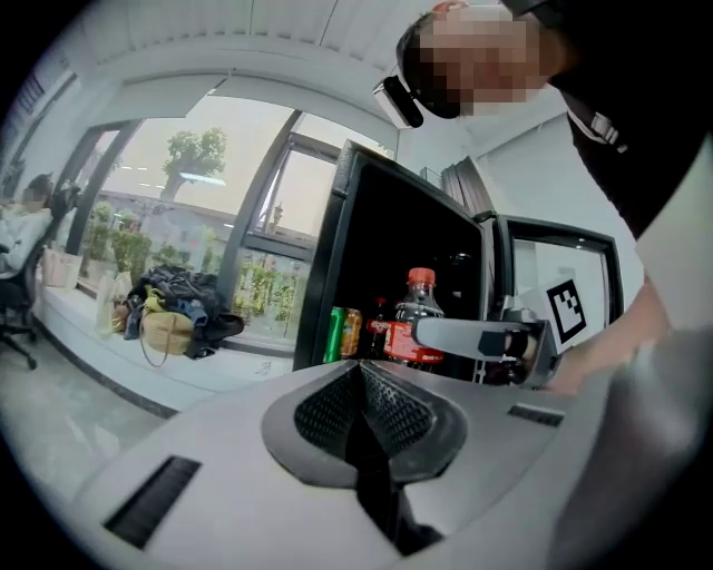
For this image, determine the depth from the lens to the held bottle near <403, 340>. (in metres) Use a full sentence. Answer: From the lens, the held bottle near <403, 340> is about 0.260 m away.
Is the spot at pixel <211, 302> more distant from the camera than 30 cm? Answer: yep
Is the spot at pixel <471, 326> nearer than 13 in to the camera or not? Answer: yep
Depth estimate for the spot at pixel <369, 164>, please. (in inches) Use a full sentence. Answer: Relative to the camera, the spot at pixel <369, 164> sits at a depth of 8.8 in.
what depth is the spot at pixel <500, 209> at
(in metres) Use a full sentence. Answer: The distance between the lens and the spot at pixel <500, 209> is 0.652 m.
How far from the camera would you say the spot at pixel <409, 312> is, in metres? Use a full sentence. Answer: The spot at pixel <409, 312> is at a depth of 0.283 m.
